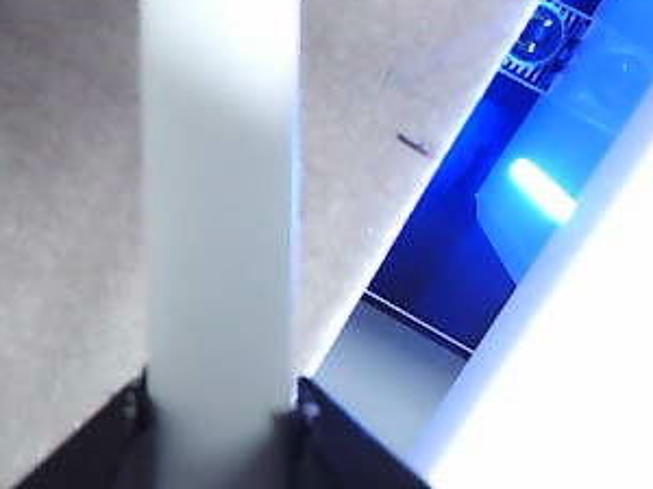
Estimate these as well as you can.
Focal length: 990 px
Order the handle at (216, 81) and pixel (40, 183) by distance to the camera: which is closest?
the handle at (216, 81)
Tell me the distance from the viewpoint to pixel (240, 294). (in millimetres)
Around 111 millimetres.
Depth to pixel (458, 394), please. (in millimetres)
I'd estimate 261 millimetres.
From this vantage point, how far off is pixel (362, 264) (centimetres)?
About 24.1 centimetres from the camera.
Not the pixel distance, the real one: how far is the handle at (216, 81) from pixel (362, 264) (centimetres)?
Just about 14.0 centimetres.
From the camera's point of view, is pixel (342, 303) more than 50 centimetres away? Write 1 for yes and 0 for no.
0
